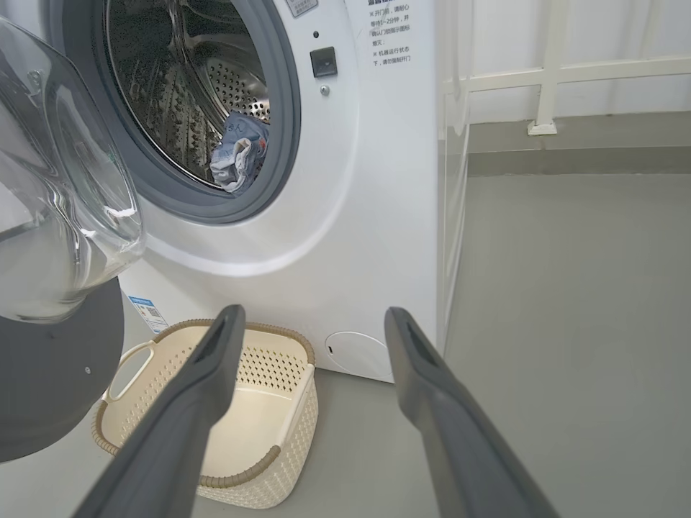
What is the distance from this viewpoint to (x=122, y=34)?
0.459m

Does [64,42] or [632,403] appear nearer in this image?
[64,42]

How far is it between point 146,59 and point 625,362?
34.11 inches

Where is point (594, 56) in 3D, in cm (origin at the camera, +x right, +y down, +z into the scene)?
(63.4, -51.7, 94.5)

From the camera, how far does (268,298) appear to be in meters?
0.506

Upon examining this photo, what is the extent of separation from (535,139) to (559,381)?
72.5cm

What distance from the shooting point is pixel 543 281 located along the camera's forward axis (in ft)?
2.286

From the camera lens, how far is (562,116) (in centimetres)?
109.2

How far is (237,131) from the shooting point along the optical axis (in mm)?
495

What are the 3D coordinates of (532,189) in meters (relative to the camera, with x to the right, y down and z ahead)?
(0.485, -0.182, 0.979)

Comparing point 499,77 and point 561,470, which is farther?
point 499,77

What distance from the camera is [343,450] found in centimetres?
48.6

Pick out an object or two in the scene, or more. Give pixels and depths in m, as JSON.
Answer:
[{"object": "drum", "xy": [188, 86], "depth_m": 0.640}, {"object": "basket", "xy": [268, 367], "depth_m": 0.561}, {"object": "white railing", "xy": [552, 71], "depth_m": 0.947}]

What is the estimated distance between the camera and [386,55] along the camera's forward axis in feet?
0.896

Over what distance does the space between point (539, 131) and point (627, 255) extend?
1.471 ft

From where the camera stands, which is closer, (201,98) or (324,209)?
(324,209)

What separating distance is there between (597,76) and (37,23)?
3.838 feet

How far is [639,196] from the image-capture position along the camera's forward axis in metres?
0.879
